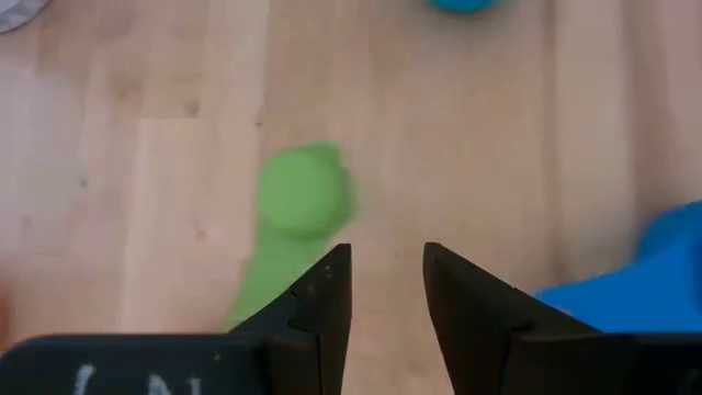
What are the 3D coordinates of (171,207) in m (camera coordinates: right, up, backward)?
(-0.127, -0.005, -0.246)

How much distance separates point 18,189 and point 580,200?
39.1 centimetres

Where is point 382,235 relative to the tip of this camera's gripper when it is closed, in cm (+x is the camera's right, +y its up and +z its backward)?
(0.8, -0.3, -11.8)

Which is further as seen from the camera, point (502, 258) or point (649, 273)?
point (502, 258)

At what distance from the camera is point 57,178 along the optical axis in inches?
10.19

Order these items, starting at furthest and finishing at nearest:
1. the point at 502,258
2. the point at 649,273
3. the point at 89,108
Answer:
the point at 89,108 → the point at 502,258 → the point at 649,273

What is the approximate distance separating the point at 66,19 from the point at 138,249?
19.7 cm

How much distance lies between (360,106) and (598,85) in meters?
0.154

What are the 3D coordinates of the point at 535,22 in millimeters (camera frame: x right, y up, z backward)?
(122, 120, -236)

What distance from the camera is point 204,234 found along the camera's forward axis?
240mm

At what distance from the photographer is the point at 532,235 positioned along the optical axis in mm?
217

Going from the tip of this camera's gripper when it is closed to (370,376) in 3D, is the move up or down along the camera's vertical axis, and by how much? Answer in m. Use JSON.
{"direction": "down", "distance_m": 0.088}

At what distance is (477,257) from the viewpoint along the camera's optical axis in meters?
0.219

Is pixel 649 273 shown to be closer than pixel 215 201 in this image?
Yes

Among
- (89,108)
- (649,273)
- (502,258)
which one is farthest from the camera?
(89,108)

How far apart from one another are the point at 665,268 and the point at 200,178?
0.884ft

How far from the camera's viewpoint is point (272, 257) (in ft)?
0.758

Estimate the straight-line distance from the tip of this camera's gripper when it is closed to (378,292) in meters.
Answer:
0.119

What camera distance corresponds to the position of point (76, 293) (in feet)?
0.802

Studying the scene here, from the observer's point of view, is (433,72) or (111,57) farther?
(111,57)

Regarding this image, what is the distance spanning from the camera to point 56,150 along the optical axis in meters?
0.262

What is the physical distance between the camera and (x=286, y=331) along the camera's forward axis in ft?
0.190

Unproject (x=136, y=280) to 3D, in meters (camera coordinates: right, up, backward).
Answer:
(-0.149, -0.054, -0.241)

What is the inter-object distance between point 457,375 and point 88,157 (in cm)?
29.1

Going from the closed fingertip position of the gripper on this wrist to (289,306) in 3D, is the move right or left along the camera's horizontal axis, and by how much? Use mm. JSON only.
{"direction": "left", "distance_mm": 22}

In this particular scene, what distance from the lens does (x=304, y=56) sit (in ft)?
0.823

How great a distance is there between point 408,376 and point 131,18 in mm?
327
